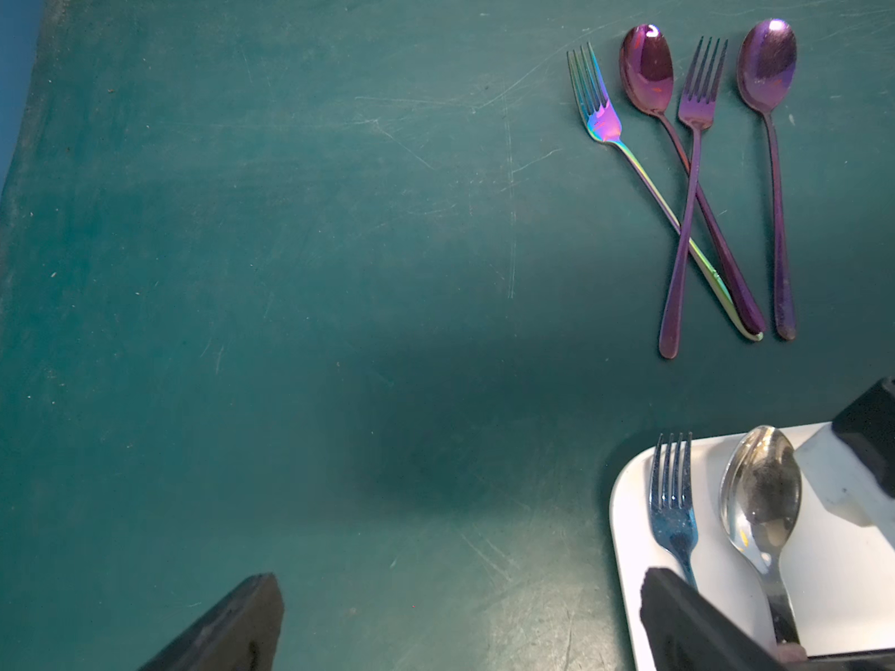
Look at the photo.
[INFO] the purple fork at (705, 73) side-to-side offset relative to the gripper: Right 0.170 meters
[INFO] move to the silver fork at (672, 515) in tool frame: Right 0.108 meters, down 0.075 meters, forward 0.074 meters
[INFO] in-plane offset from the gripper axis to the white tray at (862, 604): Right 0.200 meters, down 0.106 meters
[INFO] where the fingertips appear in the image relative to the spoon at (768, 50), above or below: Below
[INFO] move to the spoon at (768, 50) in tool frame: Right 0.203 meters, up 0.139 meters, forward 0.243 meters
